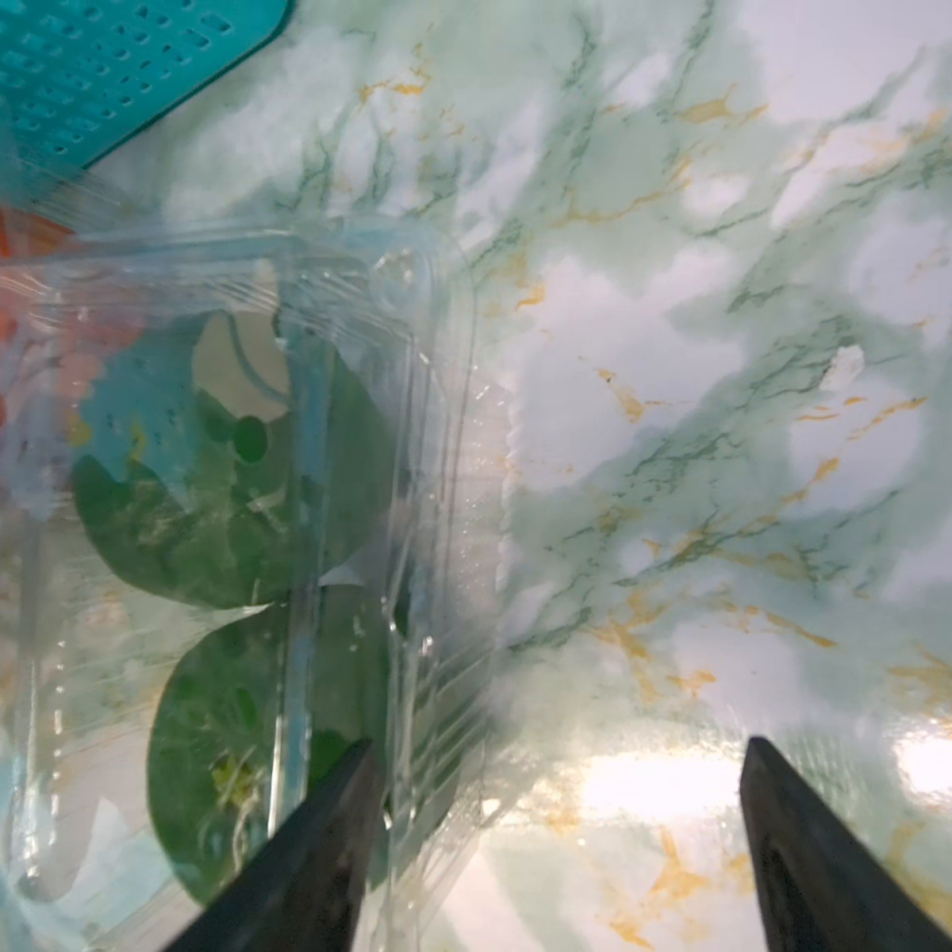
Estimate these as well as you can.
What left/right and up/down correction puts the teal basket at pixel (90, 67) dead ahead of the jaws?
a. right: 15.8 cm; down: 12.0 cm b. right: 15.8 cm; up: 12.0 cm c. left: 15.8 cm; down: 12.0 cm d. left: 15.8 cm; up: 12.0 cm
-> d
The teal basket: still ahead of the fingertips after they advance 8.5 cm in the direction they face?
a. No b. Yes
-> b
